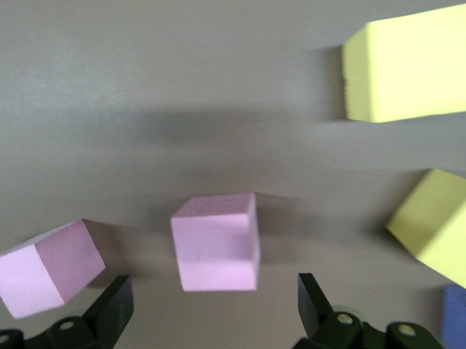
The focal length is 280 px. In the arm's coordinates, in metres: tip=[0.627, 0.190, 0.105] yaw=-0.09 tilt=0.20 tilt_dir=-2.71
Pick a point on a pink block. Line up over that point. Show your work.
Pink block: pixel (216, 241)
Where the gripper would land: (229, 244)
Error right in the picture: about -0.010 m
Error up in the picture: about 0.001 m
Picture right, in the arm's axes = (cos(yaw), sin(yaw)) = (cos(-0.09), sin(-0.09)) = (0.996, -0.090)
Picture up, in the arm's axes = (-sin(yaw), cos(yaw)) = (0.090, 0.996)
Move = error right * picture right + error up * picture up = -0.010 * (0.996, -0.090) + 0.001 * (0.090, 0.996) = (-0.010, 0.002) m
Goal = tip + move = (0.627, 0.190) + (-0.010, 0.002) = (0.617, 0.192) m
Distance to move = sqrt((-0.010)^2 + 0.002^2) = 0.010 m
Lined up already (within 0.02 m)? 0.010 < 0.02, so yes
